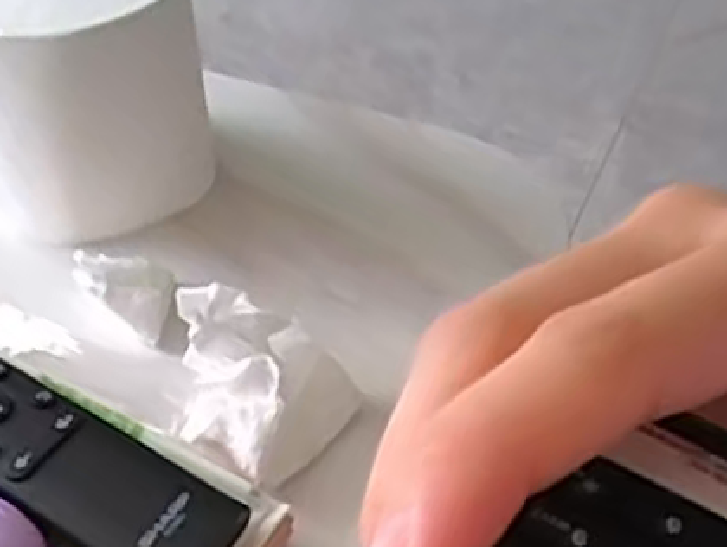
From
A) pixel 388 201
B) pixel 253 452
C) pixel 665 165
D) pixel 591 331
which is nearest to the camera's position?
pixel 591 331

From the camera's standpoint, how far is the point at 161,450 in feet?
1.195

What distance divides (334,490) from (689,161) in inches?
34.67

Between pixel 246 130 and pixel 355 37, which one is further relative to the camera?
pixel 355 37

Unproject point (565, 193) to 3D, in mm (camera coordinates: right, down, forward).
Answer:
(214, -85, 1234)

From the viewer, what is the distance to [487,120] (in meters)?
1.290

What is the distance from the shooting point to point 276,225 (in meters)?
0.496

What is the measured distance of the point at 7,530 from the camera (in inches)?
13.18

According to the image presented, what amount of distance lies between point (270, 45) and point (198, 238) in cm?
94.3

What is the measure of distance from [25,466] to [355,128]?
0.817 ft

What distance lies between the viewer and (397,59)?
4.448 feet

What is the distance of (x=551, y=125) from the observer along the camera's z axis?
47.76 inches

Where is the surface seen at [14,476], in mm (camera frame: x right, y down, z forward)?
(-106, 62, 351)

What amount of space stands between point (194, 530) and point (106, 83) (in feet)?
0.613

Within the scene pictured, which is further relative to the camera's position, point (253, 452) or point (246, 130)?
point (246, 130)

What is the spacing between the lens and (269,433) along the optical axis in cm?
37.4

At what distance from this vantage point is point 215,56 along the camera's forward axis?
1.395m

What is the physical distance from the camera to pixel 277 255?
0.478 meters

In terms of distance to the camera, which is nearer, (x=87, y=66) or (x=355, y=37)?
(x=87, y=66)

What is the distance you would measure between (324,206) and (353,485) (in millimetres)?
147

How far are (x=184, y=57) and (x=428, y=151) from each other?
118mm

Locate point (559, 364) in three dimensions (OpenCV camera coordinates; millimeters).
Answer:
(22, 10, 127)

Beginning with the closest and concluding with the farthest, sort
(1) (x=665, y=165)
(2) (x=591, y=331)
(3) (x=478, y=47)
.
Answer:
(2) (x=591, y=331)
(1) (x=665, y=165)
(3) (x=478, y=47)
